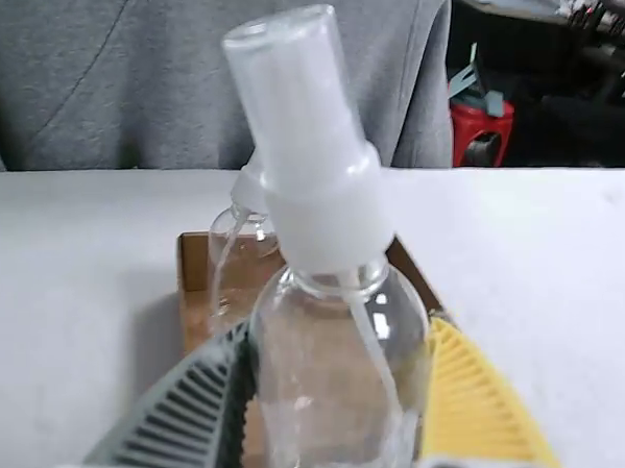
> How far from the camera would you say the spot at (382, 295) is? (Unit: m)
Maybe 0.101 m.
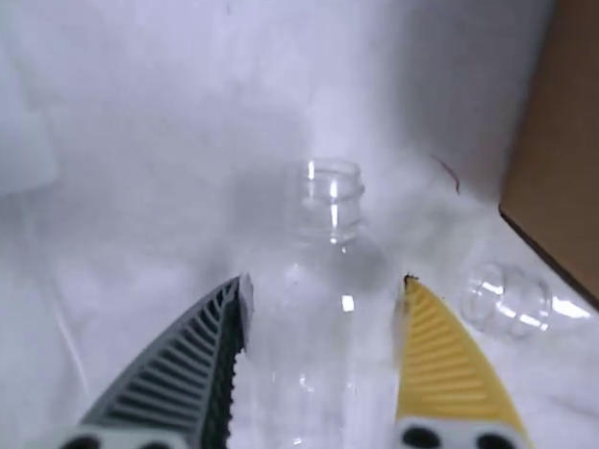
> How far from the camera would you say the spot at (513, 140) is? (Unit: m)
Maybe 0.116 m.
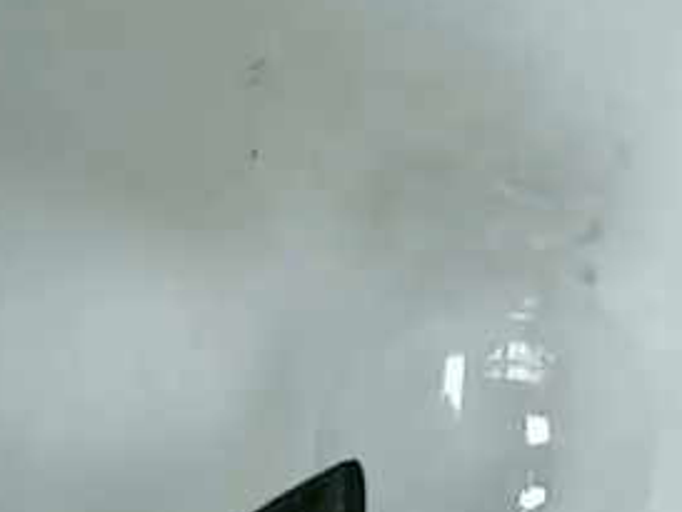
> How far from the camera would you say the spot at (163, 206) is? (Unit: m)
Maybe 0.152 m.
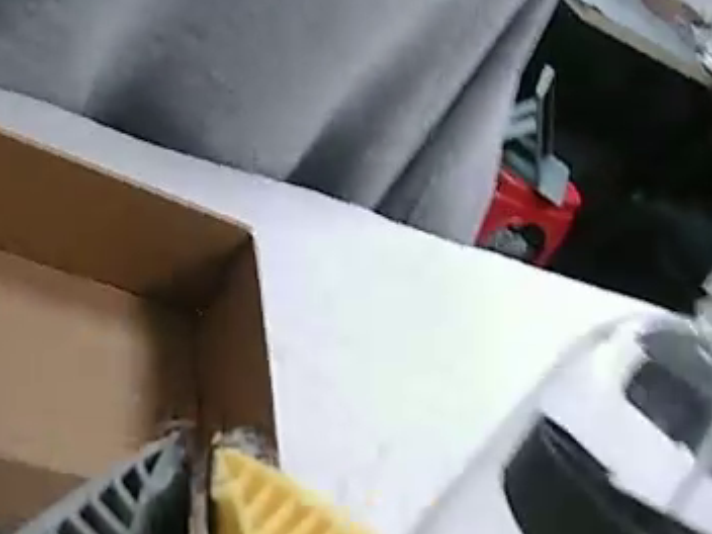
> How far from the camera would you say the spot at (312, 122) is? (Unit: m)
Maybe 0.583 m.
